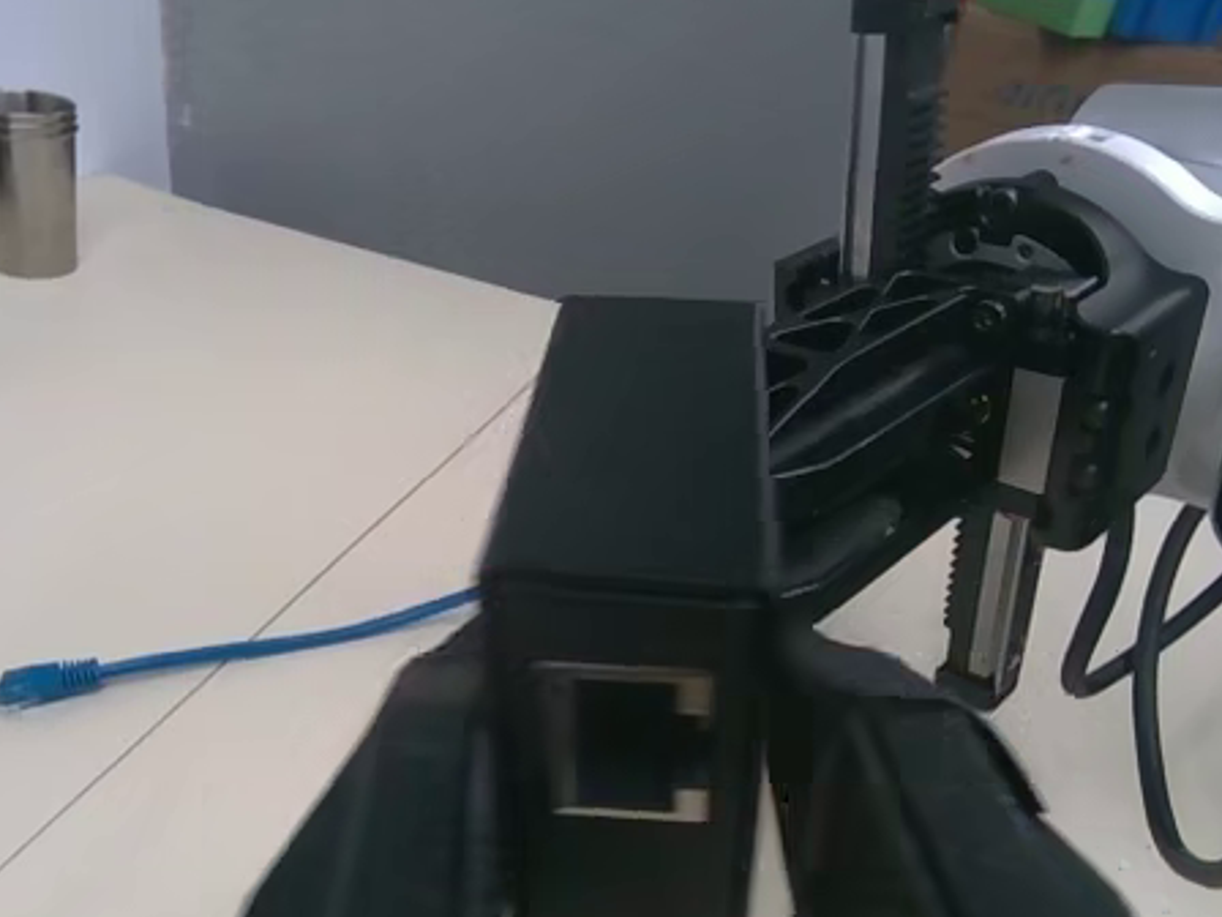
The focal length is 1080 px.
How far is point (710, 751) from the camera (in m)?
0.082
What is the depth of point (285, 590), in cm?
39.7
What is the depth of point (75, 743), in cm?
32.0
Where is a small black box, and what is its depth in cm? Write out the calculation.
Pixel: (626, 571)
Edge pixels: (490, 678), (757, 695)
Span in the image = √((757 - 490)² + (695 - 678)²) = 268 px
Actual span ≈ 2.0 cm
Depth = focal length · actual span / span in the image = 1080 · 2.0 / 268 = 8.1 cm
